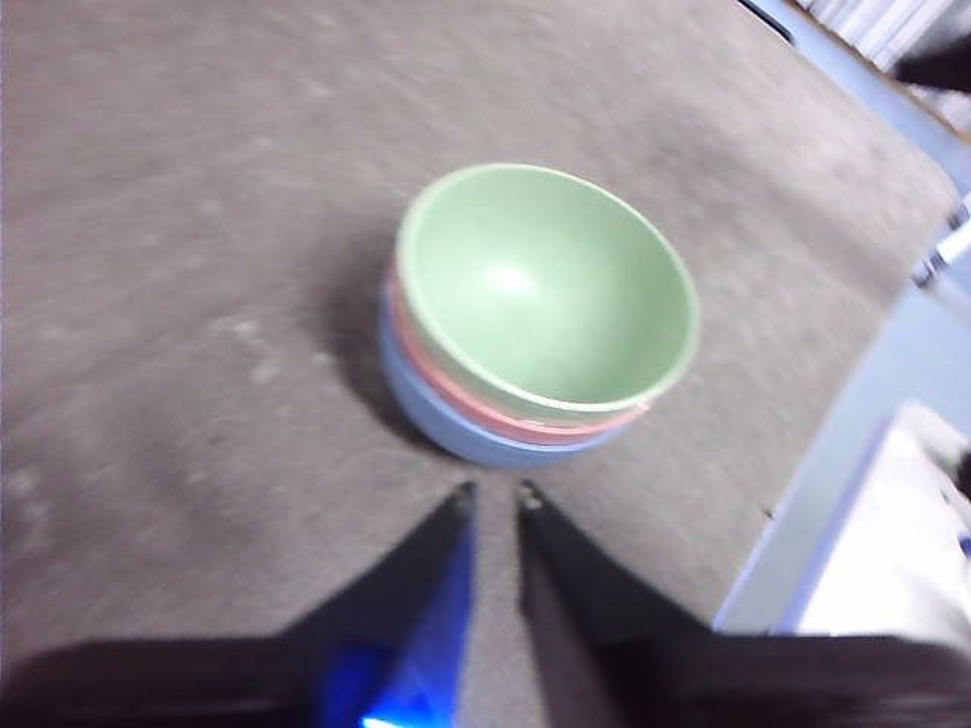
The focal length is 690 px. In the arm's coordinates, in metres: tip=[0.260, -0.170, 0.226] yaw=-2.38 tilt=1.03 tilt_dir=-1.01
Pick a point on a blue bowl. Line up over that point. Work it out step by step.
Blue bowl: pixel (433, 416)
Spot straight below the gripper: (342, 716)
Error right in the image ≈ 0.018 m
Error up in the image ≈ 0.118 m
Image right, in the arm's axes = (cos(yaw), sin(yaw)) = (cos(-2.38), sin(-2.38)) = (-0.724, -0.690)
Image up, in the arm's axes = (-sin(yaw), cos(yaw)) = (0.690, -0.724)
Move = error right × image right + error up × image up = 0.018 × (-0.724, -0.690) + 0.118 × (0.690, -0.724) = (0.068, -0.098) m
Goal = tip + move = (0.260, -0.170) + (0.068, -0.098) = (0.328, -0.268) m
Length of the move = √(0.068² + (-0.098)²) = 0.119 m
Lined up before the move (within 0.02 m)? 0.119 ≥ 0.02, so no
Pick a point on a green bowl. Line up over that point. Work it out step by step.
Green bowl: pixel (551, 299)
Spot straight below the gripper: (342, 716)
Error right in the image ≈ 0.090 m
Error up in the image ≈ 0.224 m
Image right, in the arm's axes = (cos(yaw), sin(yaw)) = (cos(-2.38), sin(-2.38)) = (-0.724, -0.690)
Image up, in the arm's axes = (-sin(yaw), cos(yaw)) = (0.690, -0.724)
Move = error right × image right + error up × image up = 0.090 × (-0.724, -0.690) + 0.224 × (0.690, -0.724) = (0.089, -0.224) m
Goal = tip + move = (0.260, -0.170) + (0.089, -0.224) = (0.349, -0.394) m
Length of the move = √(0.089² + (-0.224)²) = 0.241 m
Lined up before the move (within 0.02 m)? 0.241 ≥ 0.02, so no
